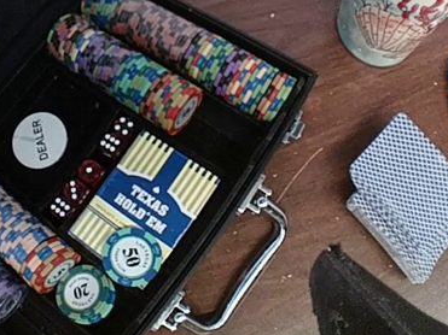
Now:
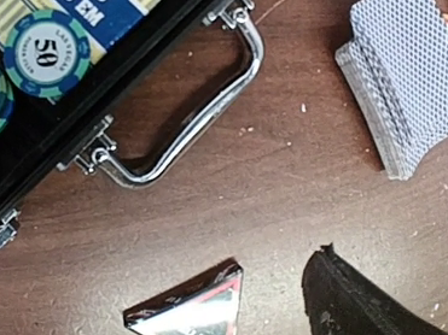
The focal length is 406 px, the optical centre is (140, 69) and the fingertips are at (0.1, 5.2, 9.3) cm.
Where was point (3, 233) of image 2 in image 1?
out of view
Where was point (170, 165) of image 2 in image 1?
[234, 312]
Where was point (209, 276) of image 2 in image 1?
out of view
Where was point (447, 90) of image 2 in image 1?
out of view
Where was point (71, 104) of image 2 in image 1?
[155, 288]
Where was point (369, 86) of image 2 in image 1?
[375, 223]
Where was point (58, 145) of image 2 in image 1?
[150, 316]
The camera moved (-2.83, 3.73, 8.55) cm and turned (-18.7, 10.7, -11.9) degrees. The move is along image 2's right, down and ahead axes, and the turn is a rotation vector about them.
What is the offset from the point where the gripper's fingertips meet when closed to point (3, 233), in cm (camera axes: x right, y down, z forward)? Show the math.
Match in image 1: out of view, so can't triangulate
Depth by eye ≈ 16.2 cm
Right of the camera ≈ -6.1 cm
Down from the camera ≈ 7.2 cm
From the fingertips = (right, down, depth) - fingertips = (-6.1, 7.2, 16.2) - (0.1, 5.2, 9.3) = (-6.2, 2.0, 6.9) cm
Between the fingers? no
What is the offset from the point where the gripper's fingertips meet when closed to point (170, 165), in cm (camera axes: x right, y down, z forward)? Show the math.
Match in image 1: (234, 312)
Lens distortion: too large to triangulate
Depth by eye ≈ 19.8 cm
Right of the camera = (x - centre x) · depth / focal length = (170 - 140) · 19.8 / 406 = 1.5 cm
Down from the camera = (y - centre y) · depth / focal length = (165 - 69) · 19.8 / 406 = 4.7 cm
From the fingertips = (right, down, depth) - fingertips = (1.5, 4.7, 19.8) - (0.1, 5.2, 9.3) = (1.4, -0.5, 10.5) cm
Between the fingers? no
